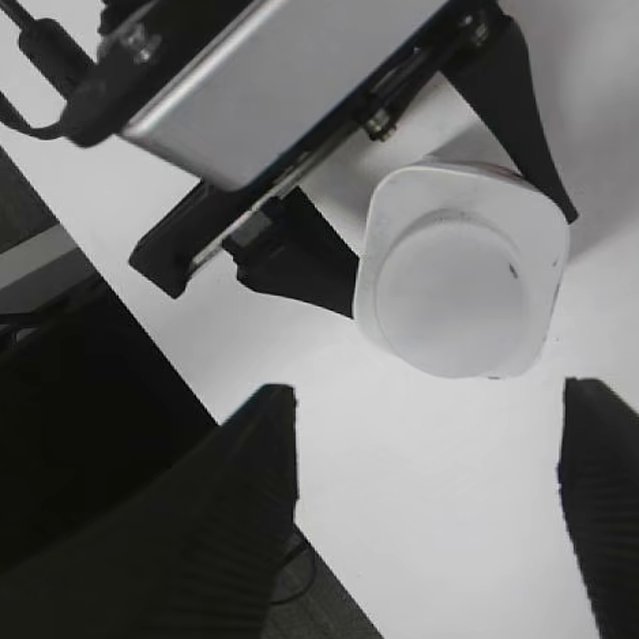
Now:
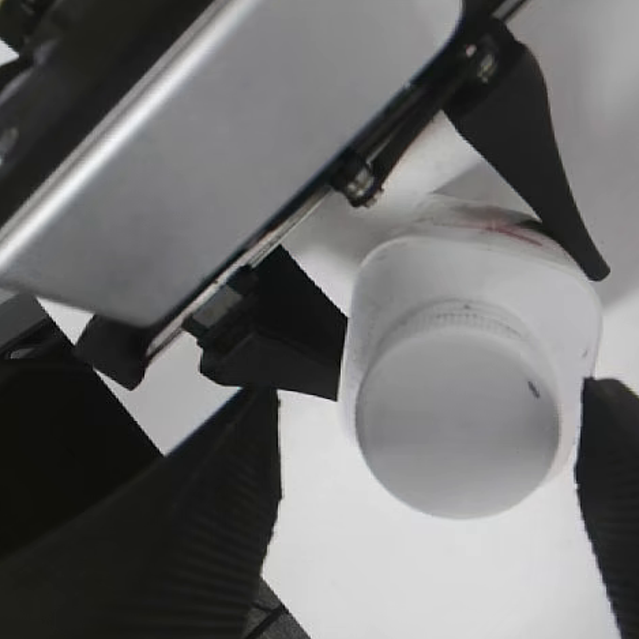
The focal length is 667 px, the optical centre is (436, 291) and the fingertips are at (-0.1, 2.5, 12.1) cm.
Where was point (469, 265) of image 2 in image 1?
[465, 186]
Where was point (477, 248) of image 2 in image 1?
[471, 174]
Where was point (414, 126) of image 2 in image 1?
[420, 81]
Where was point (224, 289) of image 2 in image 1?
[257, 214]
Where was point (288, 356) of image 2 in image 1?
[311, 270]
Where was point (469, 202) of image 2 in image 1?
[462, 159]
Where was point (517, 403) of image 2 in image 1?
[501, 283]
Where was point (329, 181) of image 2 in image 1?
[353, 117]
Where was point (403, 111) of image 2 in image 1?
[411, 70]
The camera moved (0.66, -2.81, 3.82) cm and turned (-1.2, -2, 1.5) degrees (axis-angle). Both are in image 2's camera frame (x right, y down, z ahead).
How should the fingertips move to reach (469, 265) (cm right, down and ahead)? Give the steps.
Match in image 1: (465, 186)
Lens distortion: small
Without the rotation = (465, 186) rotated by (1.2, 2, -1.5) degrees = (486, 170)
Shift in y = 170 - 265 = -95 px
Pixels from centre = 170 - 291 = -121 px
Depth = (focal length · move down - pixels from centre · move ahead) / shift = (667 · (-2.81) - (-121) · 3.82) / (-95) = (-1874.27 - (-462.22)) / (-95) = -1412.05 / (-95) = 14.9 cm
Right of the camera = (x - centre x) · depth / focal length = (469 - 436) · 14.9 / 667 = 0.7 cm
Down from the camera = (y - centre y) · depth / focal length = (265 - 291) · 14.9 / 667 = -0.6 cm
Offset = (right, down, depth) - fingertips = (0.7, -0.6, 14.9) - (-0.1, 2.5, 12.1) = (0.8, -3.1, 2.8) cm
Is that point where the fingertips would close? no
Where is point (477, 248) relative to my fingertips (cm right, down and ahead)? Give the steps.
Match in image 1: (471, 174)
Lens distortion: small
Without the rotation = (471, 174) rotated by (1.2, 2, -1.5) degrees = (491, 158)
Shift in y = 158 - 248 = -90 px
Pixels from centre = 158 - 291 = -133 px
Depth = (focal length · move down - pixels from centre · move ahead) / shift = (667 · (-2.81) - (-133) · 3.82) / (-90) = (-1874.27 - (-508.06)) / (-90) = -1366.21 / (-90) = 15.2 cm
Right of the camera = (x - centre x) · depth / focal length = (477 - 436) · 15.2 / 667 = 0.9 cm
Down from the camera = (y - centre y) · depth / focal length = (248 - 291) · 15.2 / 667 = -1.0 cm
Offset = (right, down, depth) - fingertips = (0.9, -1.0, 15.2) - (-0.1, 2.5, 12.1) = (1.0, -3.5, 3.1) cm
Is that point where the fingertips would close? no
